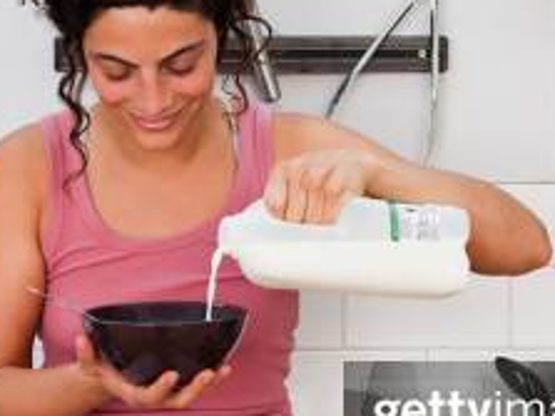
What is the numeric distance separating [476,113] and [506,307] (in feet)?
0.85

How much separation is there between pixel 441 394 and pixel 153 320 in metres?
0.68

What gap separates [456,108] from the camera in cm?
233

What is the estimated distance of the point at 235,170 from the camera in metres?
2.03

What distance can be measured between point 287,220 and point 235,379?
13.4 inches

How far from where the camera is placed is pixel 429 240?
70.3 inches

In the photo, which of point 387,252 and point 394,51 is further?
point 394,51

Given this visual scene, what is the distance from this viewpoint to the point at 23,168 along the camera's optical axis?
2022mm

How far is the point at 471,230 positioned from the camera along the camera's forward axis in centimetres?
197

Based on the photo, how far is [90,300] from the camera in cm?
198

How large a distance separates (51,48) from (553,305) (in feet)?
2.43

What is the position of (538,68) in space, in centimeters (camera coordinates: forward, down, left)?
(234, -18, -34)

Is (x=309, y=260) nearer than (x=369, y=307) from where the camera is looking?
Yes

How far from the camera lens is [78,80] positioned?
2227 millimetres

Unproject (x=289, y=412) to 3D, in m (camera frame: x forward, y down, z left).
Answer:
(2.10, 0.24, -0.01)

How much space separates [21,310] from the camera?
6.51ft

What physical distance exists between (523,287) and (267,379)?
0.46m

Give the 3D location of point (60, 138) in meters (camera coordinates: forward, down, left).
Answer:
(2.05, -0.08, 0.25)

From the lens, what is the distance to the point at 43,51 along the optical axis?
2295 millimetres

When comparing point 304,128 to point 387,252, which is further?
point 304,128

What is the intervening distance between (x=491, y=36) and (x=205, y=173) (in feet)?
1.66
